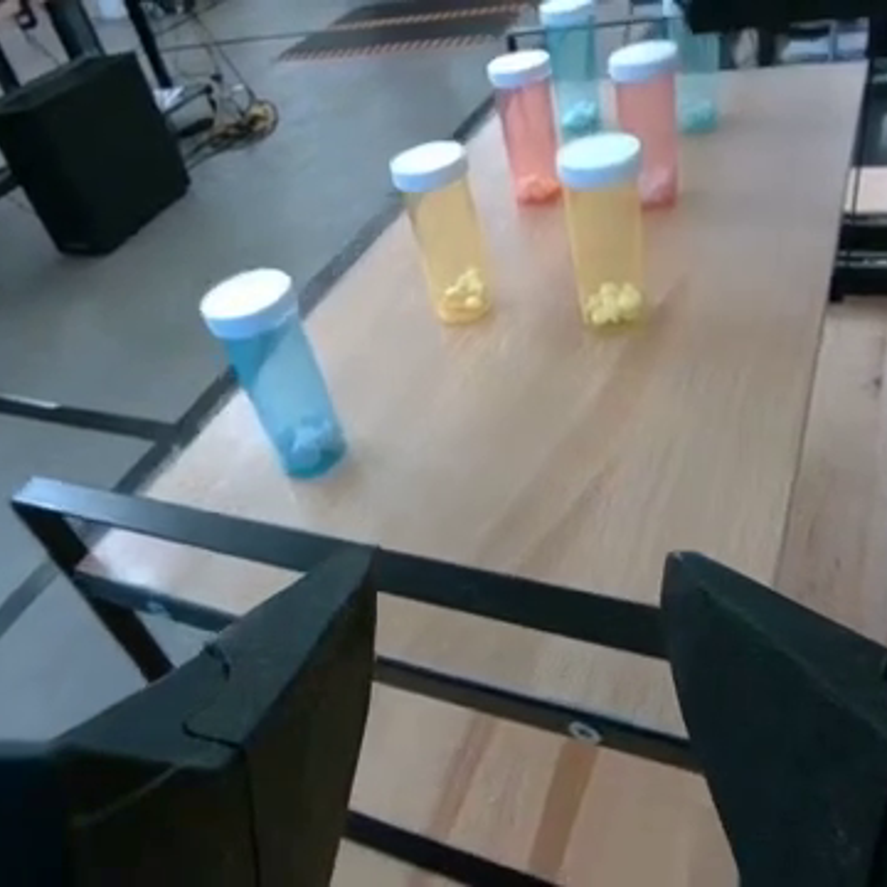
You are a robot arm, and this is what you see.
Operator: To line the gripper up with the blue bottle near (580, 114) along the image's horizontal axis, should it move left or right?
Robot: right
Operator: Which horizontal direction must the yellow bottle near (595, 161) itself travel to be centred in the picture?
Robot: left
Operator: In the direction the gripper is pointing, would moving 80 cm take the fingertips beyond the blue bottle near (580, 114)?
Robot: yes
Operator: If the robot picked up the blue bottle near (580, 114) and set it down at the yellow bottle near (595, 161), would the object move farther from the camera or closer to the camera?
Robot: closer
